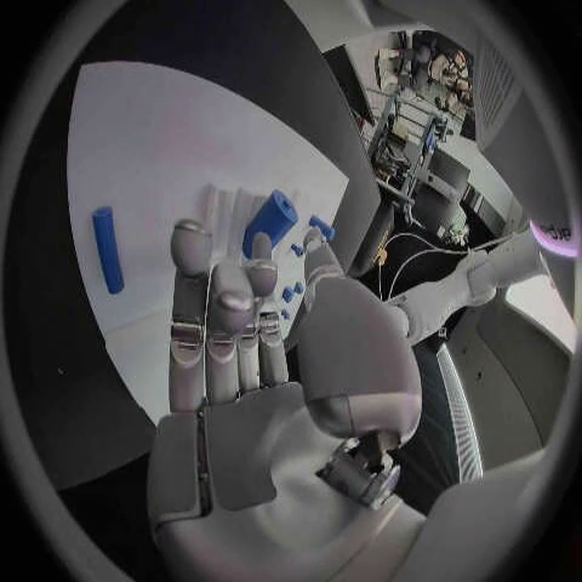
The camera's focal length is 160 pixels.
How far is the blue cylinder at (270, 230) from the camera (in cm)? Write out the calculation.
Physical span ≈ 3.2 cm
Edge pixels: (255, 217), (280, 239)
Span in pixels = √((280 − 255)² + (239 − 217)²) = 33 px
Distance = focal length × physical span / span in pixels = 160 × 3.2 / 33 = 15.5 cm
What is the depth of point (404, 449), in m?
0.83
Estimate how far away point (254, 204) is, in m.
0.17
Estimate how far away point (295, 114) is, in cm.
14.2
